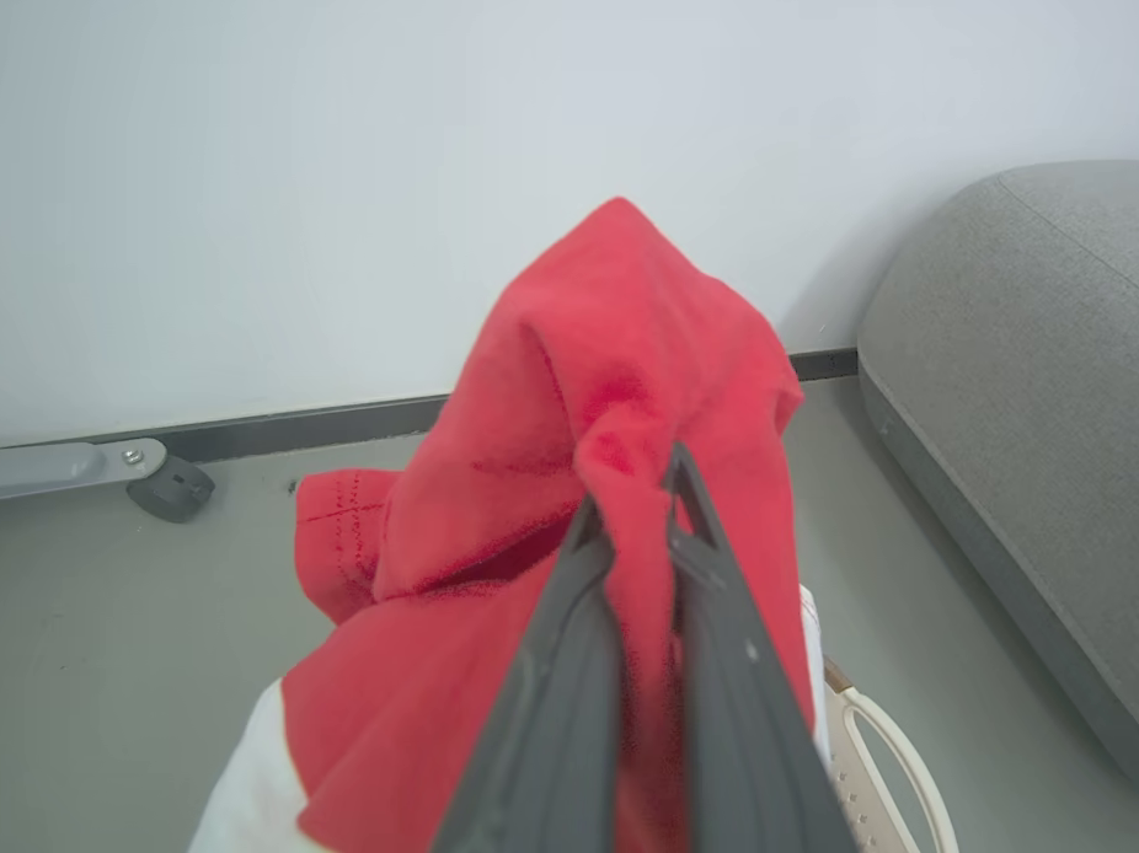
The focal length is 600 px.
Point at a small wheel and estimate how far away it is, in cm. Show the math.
Position in the image: (174, 492)
Opposite edges: (150, 513), (191, 463)
Size in the image = sqrt((191 - 150)^2 + (513 - 463)^2) = 65 px
Physical size ≈ 5.7 cm
Depth = focal length * physical size / size in the image = 600 * 5.7 / 65 = 52.6 cm
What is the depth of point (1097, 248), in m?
0.450
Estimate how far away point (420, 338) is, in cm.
56.4
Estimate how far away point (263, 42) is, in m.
0.358
